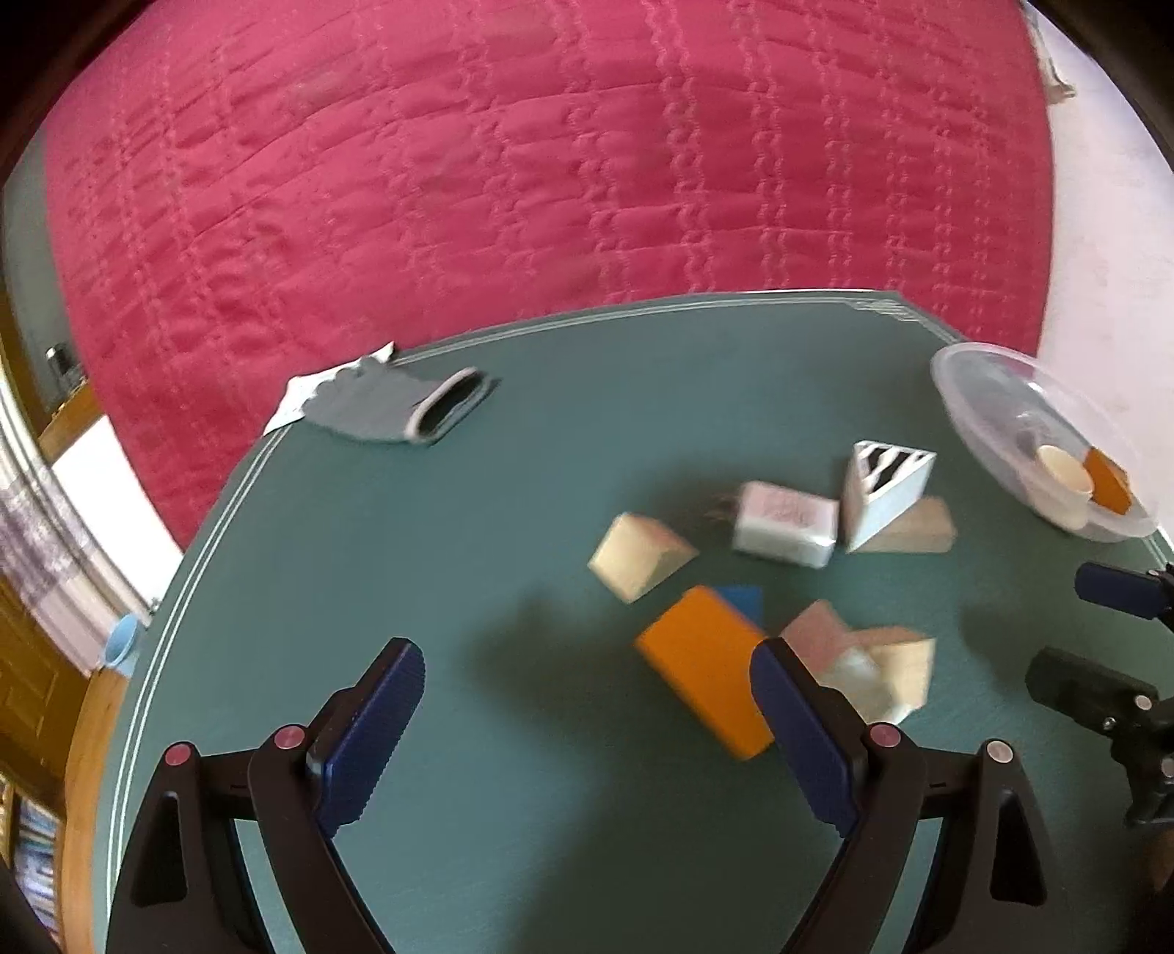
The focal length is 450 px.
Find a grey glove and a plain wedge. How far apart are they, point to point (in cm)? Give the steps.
Grey glove: at (400, 403), depth ≈ 31.9 cm
Plain wedge: at (637, 554), depth ≈ 18.9 cm
Offset across the image ≈ 19.5 cm
Depth offset = 31.9 - 18.9 = 13.0 cm
Straight-line distance = √(offset across the image² + depth offset²) = √(19.5² + 13.0²) = 23.4 cm
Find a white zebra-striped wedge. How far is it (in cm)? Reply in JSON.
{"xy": [884, 481], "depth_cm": 15.7}
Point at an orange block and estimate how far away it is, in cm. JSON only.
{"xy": [704, 679], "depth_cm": 13.1}
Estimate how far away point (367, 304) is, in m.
0.424
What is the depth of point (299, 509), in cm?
27.7
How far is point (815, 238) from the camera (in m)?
0.426
